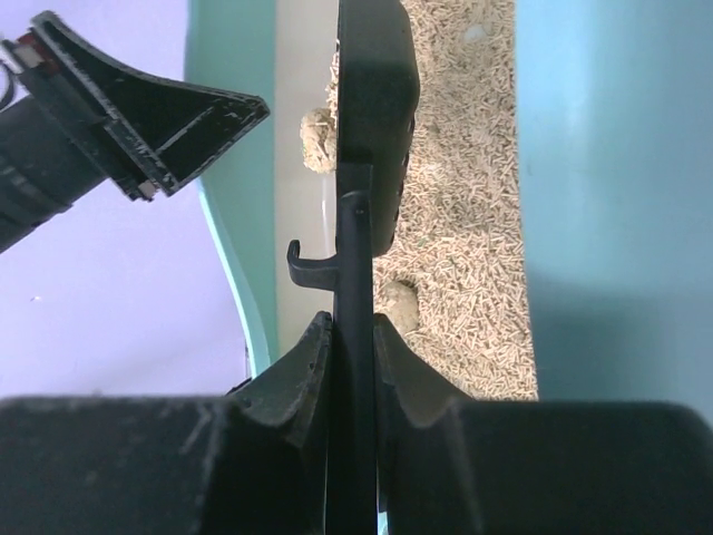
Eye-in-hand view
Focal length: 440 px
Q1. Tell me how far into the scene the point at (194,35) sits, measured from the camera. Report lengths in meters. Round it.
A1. Approximately 0.26 meters

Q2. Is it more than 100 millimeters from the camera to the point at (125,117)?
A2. Yes

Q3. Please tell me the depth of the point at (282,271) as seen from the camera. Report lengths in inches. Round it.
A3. Approximately 14 inches

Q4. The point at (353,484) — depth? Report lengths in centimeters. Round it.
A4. Approximately 9 centimeters

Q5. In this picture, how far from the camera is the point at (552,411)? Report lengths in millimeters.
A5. Approximately 33 millimeters

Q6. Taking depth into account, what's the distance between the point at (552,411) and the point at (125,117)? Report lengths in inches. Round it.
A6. Approximately 10 inches

